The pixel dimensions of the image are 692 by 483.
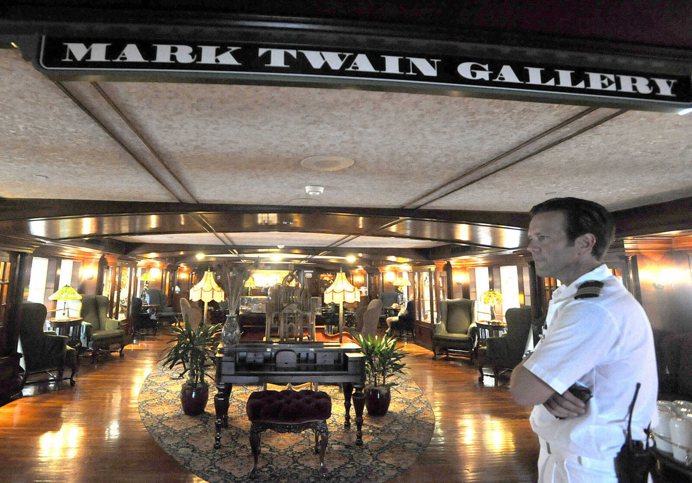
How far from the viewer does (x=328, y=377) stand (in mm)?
3922

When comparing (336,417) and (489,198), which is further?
(336,417)

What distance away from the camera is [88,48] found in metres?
1.05

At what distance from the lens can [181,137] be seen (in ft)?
6.57

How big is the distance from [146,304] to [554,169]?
12.9 m

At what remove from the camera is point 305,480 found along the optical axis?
3.16m

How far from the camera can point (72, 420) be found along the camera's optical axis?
4.33 metres

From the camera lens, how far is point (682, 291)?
4496 millimetres

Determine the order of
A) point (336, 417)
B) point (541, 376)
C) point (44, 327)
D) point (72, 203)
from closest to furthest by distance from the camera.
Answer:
point (541, 376) < point (72, 203) < point (336, 417) < point (44, 327)

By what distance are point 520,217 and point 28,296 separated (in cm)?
793

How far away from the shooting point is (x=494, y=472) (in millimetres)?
3275

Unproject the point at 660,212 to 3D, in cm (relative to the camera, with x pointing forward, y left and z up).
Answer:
(351, -295, 27)

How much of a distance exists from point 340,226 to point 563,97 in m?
3.75

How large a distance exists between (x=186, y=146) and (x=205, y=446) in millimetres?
3104

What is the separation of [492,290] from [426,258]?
187 cm

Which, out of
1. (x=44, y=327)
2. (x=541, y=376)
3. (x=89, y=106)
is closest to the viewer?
(x=541, y=376)

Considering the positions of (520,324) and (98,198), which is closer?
(98,198)

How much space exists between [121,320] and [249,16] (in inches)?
363

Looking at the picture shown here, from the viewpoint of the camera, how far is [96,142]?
2.07 meters

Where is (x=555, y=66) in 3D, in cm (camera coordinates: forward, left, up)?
(114, -64, 53)

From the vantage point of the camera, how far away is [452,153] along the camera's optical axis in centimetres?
220

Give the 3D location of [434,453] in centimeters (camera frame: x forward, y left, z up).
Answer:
(366, -87, -208)

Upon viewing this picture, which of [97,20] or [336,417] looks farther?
[336,417]
